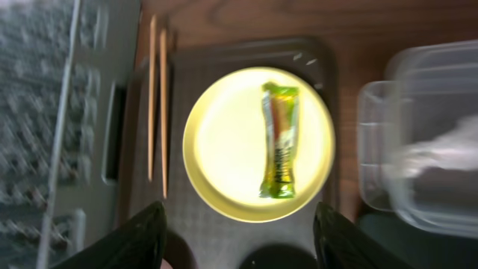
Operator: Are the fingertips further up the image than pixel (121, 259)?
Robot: Yes
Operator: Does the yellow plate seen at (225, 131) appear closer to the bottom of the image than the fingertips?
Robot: No
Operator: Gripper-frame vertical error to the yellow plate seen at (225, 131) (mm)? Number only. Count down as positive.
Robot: 62
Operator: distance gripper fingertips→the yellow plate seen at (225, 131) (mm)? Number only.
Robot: 233
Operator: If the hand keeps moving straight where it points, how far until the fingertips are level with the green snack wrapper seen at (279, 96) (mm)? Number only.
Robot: 215
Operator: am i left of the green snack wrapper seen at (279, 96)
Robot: Yes
